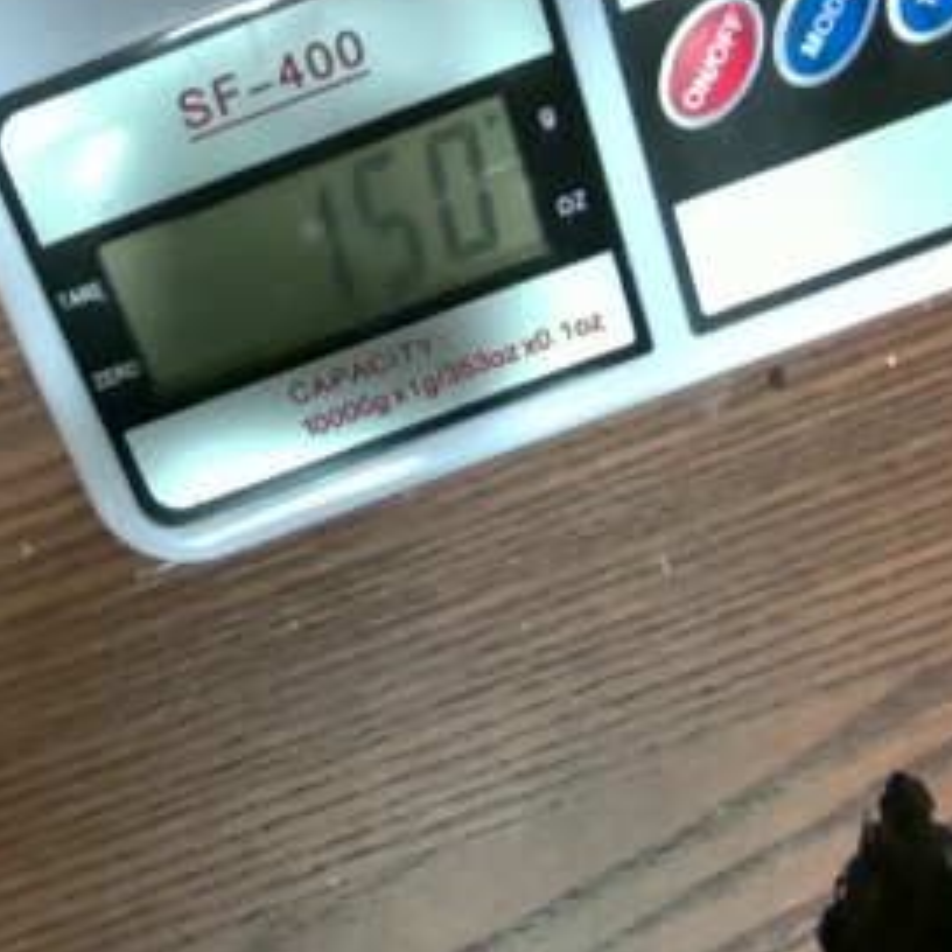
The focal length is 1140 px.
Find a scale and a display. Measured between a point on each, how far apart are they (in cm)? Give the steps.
Scale: at (453, 131), depth ≈ 13.5 cm
Display: at (299, 260), depth ≈ 13.8 cm
Difference across the image ≈ 2.4 cm
Depth difference = 13.8 - 13.5 = 0.3 cm
Straight-line distance = √(difference across the image² + depth difference²) = √(2.4² + 0.3²) = 2.4 cm
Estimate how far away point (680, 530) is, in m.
0.165
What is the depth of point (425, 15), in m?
0.131
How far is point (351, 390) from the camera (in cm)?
14.3
